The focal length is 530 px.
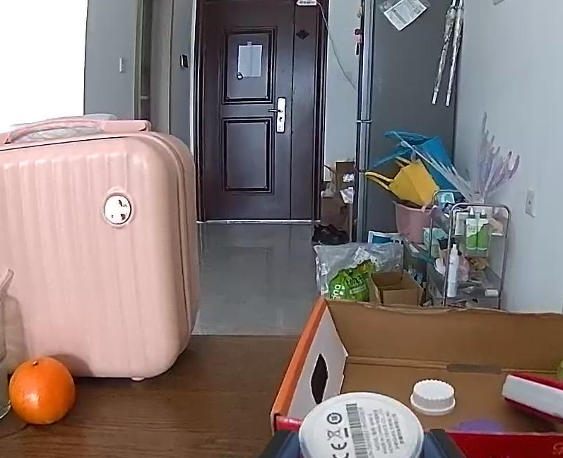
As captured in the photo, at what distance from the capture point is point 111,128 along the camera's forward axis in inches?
20.43

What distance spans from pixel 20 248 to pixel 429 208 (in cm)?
209.0

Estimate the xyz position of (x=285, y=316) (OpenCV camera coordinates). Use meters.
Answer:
(0.016, 0.447, 2.703)

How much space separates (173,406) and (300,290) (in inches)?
104.68

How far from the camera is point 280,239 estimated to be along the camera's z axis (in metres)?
4.27

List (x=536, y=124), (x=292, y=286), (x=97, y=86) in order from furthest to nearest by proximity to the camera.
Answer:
(x=292, y=286) > (x=97, y=86) > (x=536, y=124)

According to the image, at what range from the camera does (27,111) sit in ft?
8.42

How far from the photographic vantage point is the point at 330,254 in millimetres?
2825

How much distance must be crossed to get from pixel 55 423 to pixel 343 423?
0.38m

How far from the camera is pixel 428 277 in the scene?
2.27 meters

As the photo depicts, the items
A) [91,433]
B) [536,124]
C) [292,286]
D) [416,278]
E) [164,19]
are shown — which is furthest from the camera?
[164,19]

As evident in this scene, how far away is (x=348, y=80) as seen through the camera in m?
4.57

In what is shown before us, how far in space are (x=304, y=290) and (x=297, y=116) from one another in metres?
2.12

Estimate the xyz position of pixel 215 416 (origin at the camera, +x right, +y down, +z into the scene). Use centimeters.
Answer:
(-6.1, 16.1, 44.0)

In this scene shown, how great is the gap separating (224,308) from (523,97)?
1.84 m

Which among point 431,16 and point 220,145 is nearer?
point 431,16

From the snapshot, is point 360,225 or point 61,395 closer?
point 61,395

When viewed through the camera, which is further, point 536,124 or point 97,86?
point 97,86

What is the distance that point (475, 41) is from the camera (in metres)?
2.52

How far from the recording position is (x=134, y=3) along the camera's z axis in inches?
124.55

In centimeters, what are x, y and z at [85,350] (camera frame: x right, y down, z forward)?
(-19.4, 11.1, 48.1)

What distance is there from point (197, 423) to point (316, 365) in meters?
0.12

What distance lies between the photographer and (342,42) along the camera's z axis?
4.48 metres
